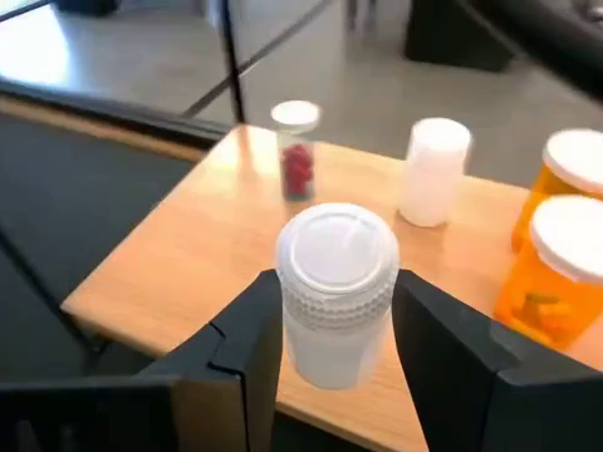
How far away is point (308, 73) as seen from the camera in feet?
7.620

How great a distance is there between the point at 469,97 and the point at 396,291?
2.258 m

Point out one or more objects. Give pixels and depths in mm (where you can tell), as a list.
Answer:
- clear bottle [337, 291]
- shelf [191, 251]: 248 mm

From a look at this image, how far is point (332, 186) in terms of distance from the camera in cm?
28.6

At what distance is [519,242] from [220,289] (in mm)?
176

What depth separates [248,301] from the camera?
8.6cm

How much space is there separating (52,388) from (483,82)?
251.2 cm

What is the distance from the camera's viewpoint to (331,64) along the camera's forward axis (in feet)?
7.841

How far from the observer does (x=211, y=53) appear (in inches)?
99.64

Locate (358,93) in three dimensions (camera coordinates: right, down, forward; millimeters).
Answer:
(302, -698, 2140)

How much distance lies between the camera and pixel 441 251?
242 millimetres

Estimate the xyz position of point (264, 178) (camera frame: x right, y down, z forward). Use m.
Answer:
(-0.026, -0.034, 0.295)

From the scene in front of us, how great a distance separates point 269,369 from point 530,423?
0.047 m

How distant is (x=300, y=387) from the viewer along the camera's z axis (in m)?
0.188

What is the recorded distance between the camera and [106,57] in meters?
2.560

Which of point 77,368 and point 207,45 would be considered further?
point 207,45

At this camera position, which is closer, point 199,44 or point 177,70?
point 177,70

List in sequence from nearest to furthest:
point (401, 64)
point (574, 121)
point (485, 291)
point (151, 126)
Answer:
point (485, 291)
point (151, 126)
point (574, 121)
point (401, 64)
